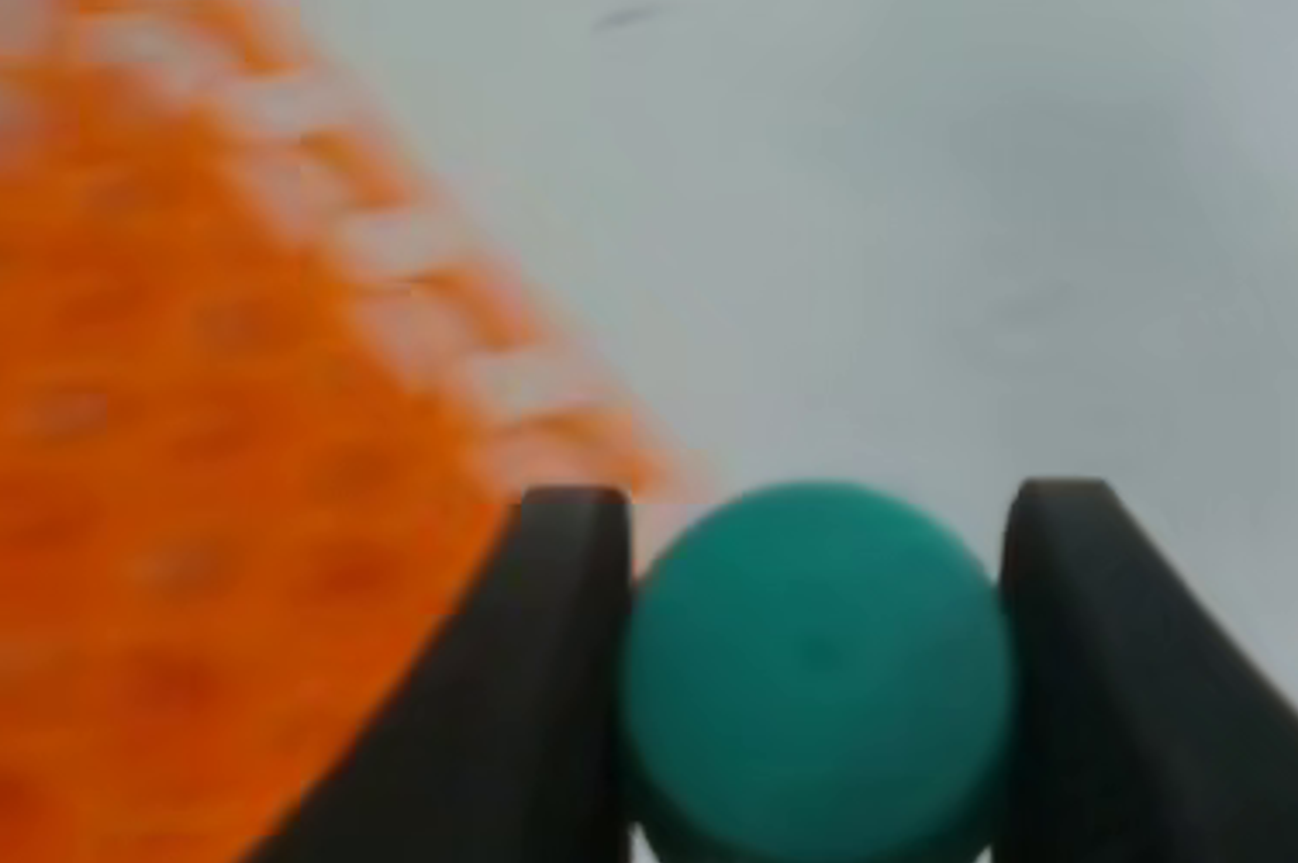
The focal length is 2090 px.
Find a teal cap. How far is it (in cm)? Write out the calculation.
Position in the image: (823, 674)
Endpoints: (623, 714), (1009, 714)
Size in pixels = 1009 − 623 = 386 px
Real size ≈ 1.9 cm
Distance from the camera = focal length × real size / size in pixels = 2090 × 1.9 / 386 = 10.3 cm
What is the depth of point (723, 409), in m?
0.470
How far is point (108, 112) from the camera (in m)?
0.427
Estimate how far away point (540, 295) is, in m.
0.470
